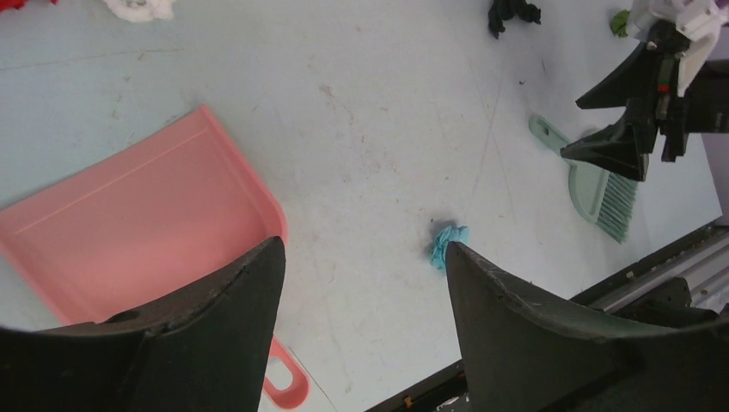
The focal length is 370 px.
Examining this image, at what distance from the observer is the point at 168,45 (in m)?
0.266

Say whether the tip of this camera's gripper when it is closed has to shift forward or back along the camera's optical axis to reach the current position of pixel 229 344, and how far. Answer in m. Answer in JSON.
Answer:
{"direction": "back", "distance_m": 0.053}

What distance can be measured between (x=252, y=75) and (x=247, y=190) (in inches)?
3.65

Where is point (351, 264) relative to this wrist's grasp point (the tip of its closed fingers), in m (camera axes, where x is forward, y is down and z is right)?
(0.159, 0.030, -0.011)

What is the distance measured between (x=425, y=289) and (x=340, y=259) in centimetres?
8.6

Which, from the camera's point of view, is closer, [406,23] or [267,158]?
[267,158]

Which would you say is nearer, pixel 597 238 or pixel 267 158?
pixel 267 158

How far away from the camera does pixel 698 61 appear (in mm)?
259

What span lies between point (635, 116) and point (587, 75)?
215 mm

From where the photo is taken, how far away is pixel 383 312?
0.316 m

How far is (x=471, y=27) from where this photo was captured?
1.294ft

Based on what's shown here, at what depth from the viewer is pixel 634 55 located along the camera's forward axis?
1.069 ft

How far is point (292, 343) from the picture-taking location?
0.281 meters

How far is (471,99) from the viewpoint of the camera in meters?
0.383

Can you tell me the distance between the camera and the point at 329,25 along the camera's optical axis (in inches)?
12.73

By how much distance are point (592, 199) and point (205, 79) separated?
17.23 inches

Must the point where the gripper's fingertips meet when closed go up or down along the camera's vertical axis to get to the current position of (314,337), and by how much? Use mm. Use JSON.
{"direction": "down", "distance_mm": 84}

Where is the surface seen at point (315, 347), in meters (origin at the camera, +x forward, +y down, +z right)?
(0.288, 0.109, -0.040)

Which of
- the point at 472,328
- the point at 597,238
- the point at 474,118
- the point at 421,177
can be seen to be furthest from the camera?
the point at 597,238

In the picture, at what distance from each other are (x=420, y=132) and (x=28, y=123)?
291mm

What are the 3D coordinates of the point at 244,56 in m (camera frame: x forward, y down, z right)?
(0.289, -0.119, -0.096)

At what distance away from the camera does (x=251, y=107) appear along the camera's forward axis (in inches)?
11.30

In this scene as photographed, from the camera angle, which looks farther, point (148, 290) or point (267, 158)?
point (267, 158)

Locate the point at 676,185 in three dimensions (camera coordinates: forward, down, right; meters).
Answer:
(0.531, -0.032, 0.451)

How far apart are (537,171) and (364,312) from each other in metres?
0.256

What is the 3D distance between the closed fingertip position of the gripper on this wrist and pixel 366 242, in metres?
0.167

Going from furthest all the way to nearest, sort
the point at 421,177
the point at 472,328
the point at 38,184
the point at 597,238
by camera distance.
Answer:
the point at 597,238, the point at 421,177, the point at 38,184, the point at 472,328
